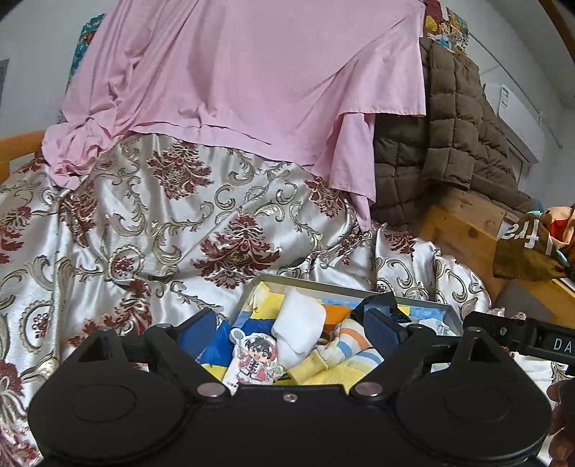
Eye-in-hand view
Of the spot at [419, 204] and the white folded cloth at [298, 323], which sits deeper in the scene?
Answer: the spot at [419, 204]
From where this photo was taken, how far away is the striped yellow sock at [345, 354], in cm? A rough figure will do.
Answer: 24 centimetres
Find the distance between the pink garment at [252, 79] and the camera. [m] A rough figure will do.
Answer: 0.78 metres
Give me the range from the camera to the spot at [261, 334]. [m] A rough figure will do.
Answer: 0.32 metres
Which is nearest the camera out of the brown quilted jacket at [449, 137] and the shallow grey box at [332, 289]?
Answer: the shallow grey box
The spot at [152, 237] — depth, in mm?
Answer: 414 millimetres
